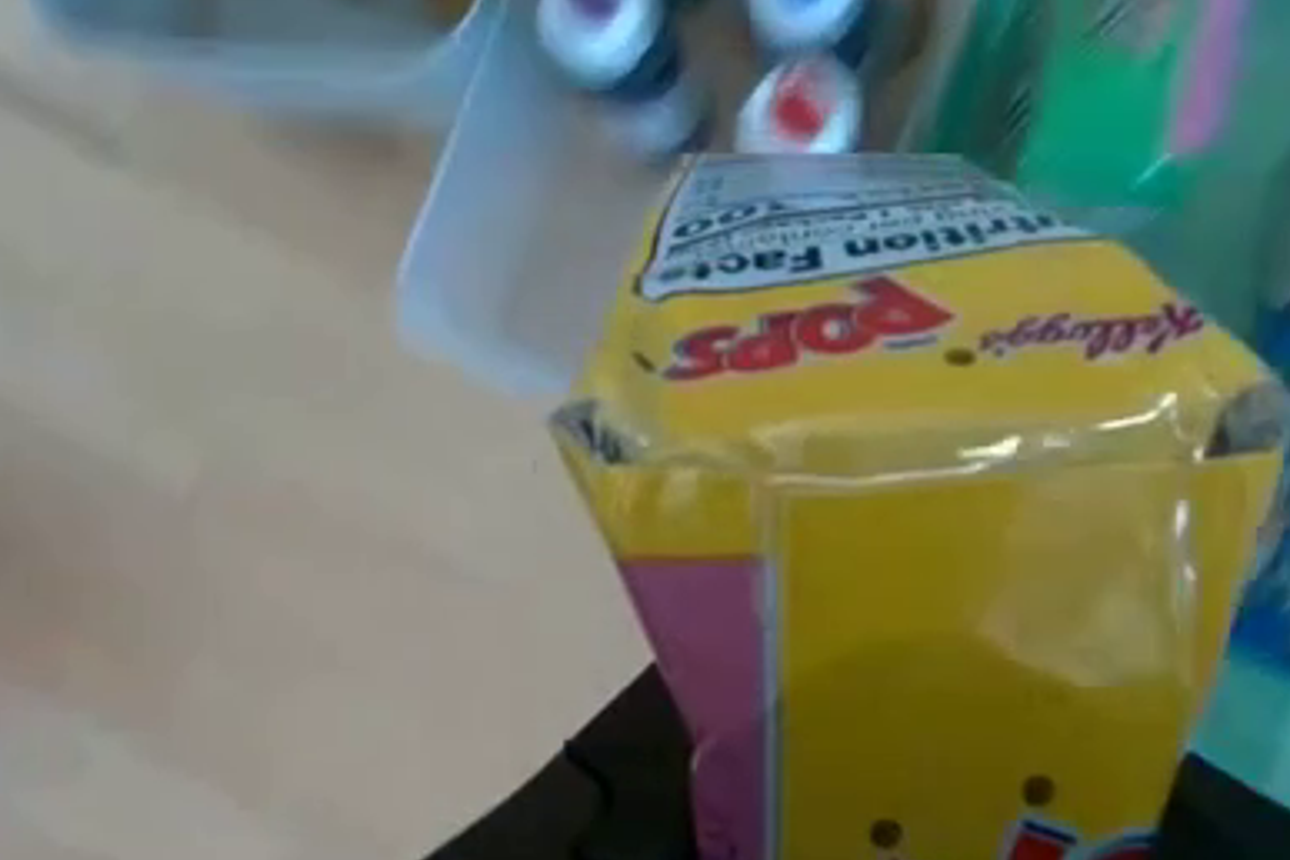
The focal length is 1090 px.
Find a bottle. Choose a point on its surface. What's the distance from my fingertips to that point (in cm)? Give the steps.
Where the fingertips would meet: at (851, 667), depth ≈ 10.9 cm
Bottle: at (605, 35), depth ≈ 27.5 cm
Forward = object depth - fingertip depth = 27.5 - 10.9 = 16.6 cm
Right of the fingertips ≈ -4.6 cm
Down from the fingertips ≈ -13.2 cm
Straight-line distance = sqrt(forward^2 + right^2 + down^2) = sqrt(16.6^2 + (-4.6)^2 + (-13.2)^2) = 21.7 cm
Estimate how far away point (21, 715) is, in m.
0.403
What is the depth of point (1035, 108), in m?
0.241
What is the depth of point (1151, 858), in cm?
6.2
